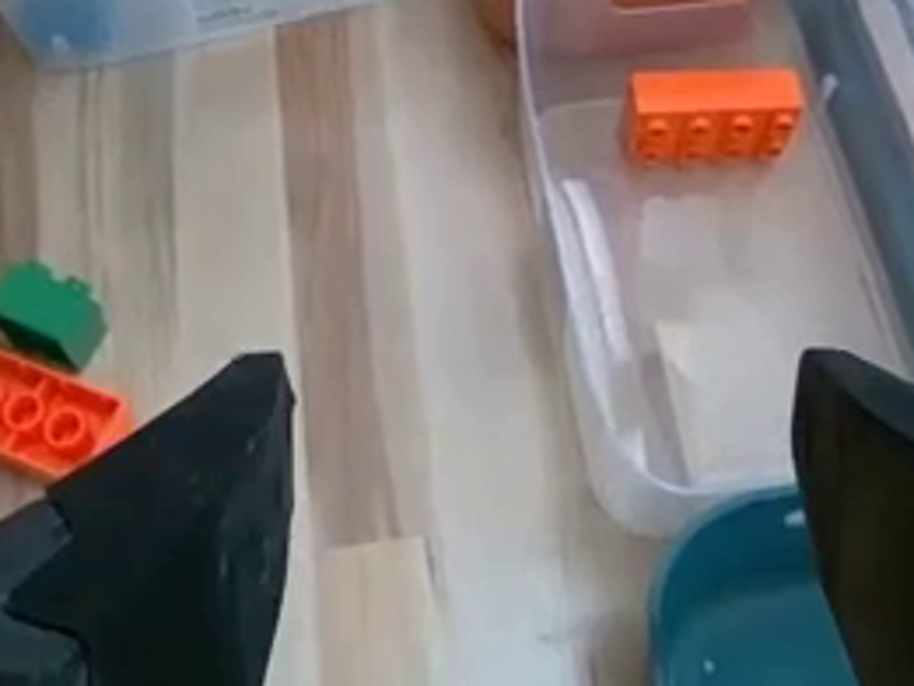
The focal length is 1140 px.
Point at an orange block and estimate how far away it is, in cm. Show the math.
Position in the image: (716, 106)
Edge pixels: (631, 120), (802, 113)
Apparent size = √((802 - 631)² + (120 - 113)²) = 171 px
Physical size ≈ 6.6 cm
Distance from the camera = focal length · physical size / apparent size = 1140 · 6.6 / 171 = 44.0 cm
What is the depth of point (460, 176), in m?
0.46
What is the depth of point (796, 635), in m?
0.37
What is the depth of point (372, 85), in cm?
47.9
